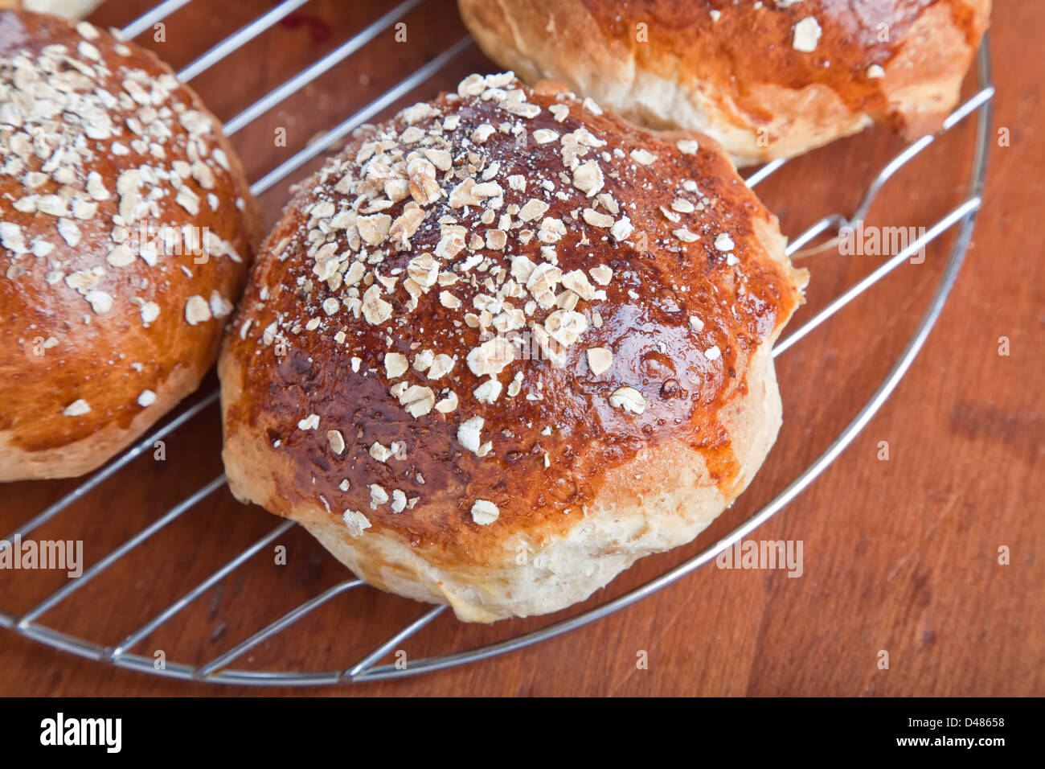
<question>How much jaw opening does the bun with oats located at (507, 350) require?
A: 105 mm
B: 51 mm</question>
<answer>A</answer>
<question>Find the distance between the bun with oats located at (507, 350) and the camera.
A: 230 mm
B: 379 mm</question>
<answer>A</answer>
